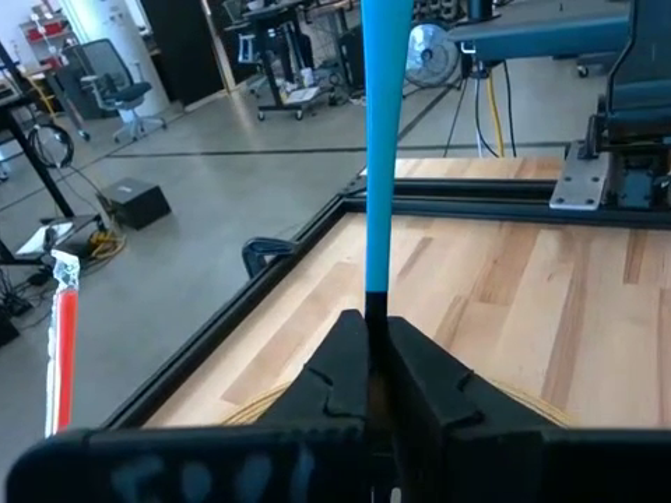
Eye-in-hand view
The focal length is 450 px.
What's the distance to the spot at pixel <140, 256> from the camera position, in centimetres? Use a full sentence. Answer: The estimated depth of the spot at pixel <140, 256> from the camera is 270.1 centimeters.
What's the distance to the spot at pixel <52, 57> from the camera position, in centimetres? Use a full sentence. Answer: The estimated depth of the spot at pixel <52, 57> from the camera is 476.3 centimeters.
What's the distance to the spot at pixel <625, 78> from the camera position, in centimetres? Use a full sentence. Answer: The estimated depth of the spot at pixel <625, 78> from the camera is 41.9 centimeters.
